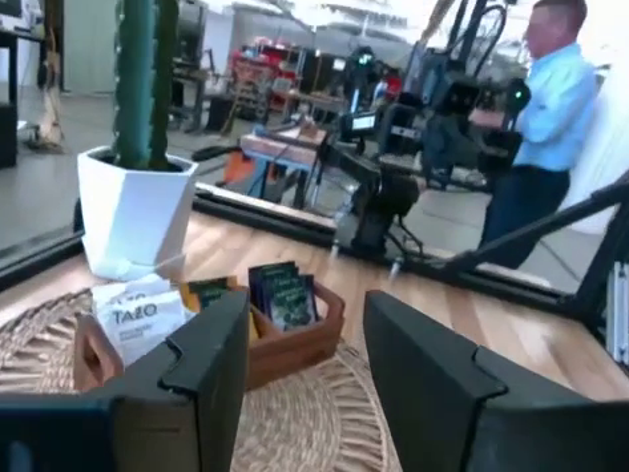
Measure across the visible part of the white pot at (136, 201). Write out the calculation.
True size ≈ 12.4 cm
Edges: (82, 209), (186, 224)
Size in the image = √((186 − 82)² + (224 − 209)²) = 105 px
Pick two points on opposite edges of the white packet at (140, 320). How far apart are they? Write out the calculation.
True size ≈ 6.5 cm
Edges: (110, 339), (180, 296)
Size in the image = √((180 − 110)² + (339 − 296)²) = 82 px
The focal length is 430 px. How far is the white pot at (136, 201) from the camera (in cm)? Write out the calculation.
Distance = focal length × true size ÷ size in the image = 430 × 12.4 ÷ 105 = 50.8 cm
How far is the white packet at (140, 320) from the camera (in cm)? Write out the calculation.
Distance = focal length × true size ÷ size in the image = 430 × 6.5 ÷ 82 = 34.1 cm
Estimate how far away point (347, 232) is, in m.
0.775
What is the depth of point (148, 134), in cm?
50.3
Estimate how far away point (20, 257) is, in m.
0.489
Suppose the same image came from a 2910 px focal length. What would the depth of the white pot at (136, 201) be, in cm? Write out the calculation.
Distance = focal length × true size ÷ size in the image = 2910 × 12.4 ÷ 105 = 343.7 cm
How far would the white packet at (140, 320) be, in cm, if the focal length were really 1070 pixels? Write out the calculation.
Distance = focal length × true size ÷ size in the image = 1070 × 6.5 ÷ 82 = 84.8 cm
